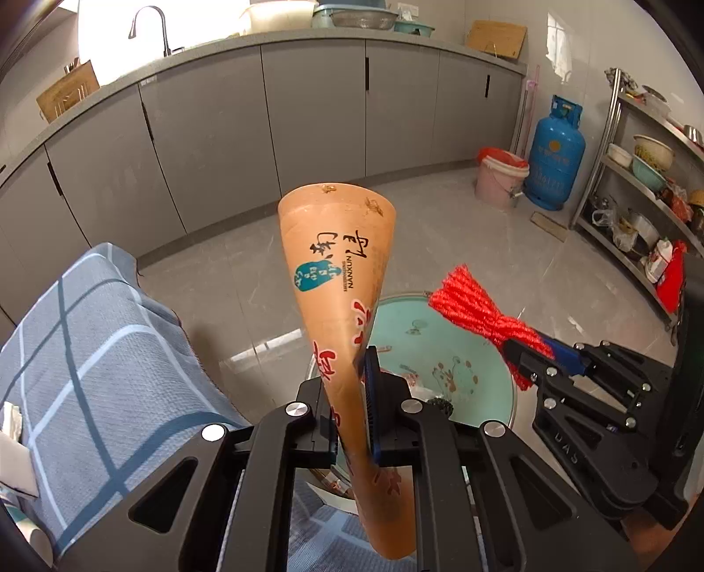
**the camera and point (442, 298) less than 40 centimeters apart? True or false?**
True.

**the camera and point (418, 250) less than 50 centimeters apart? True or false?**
False.

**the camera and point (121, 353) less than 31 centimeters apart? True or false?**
True.

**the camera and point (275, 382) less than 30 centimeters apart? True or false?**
False.

